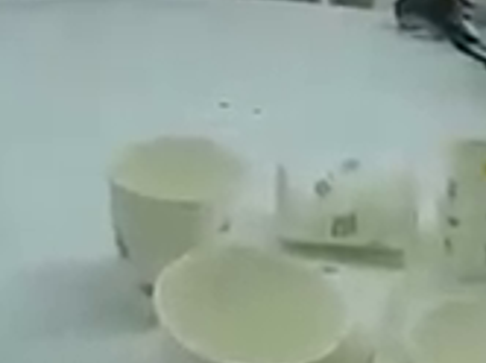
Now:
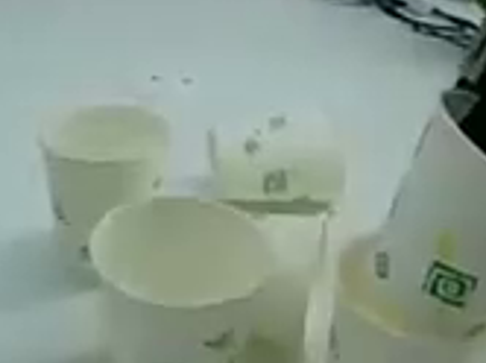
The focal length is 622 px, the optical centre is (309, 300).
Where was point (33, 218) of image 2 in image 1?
[93, 245]
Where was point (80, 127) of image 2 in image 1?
[147, 158]
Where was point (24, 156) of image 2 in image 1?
[88, 181]
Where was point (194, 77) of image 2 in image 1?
[264, 106]
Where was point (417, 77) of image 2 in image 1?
out of view
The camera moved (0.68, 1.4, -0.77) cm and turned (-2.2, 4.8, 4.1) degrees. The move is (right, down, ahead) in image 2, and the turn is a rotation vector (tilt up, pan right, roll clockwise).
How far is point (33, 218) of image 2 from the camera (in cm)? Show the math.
Same point in image 1: (93, 245)
Lens distortion: too large to triangulate
Depth ≈ 37.2 cm
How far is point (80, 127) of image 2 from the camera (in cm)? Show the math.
Same point in image 1: (147, 158)
Lens distortion: too large to triangulate
Depth ≈ 31.5 cm
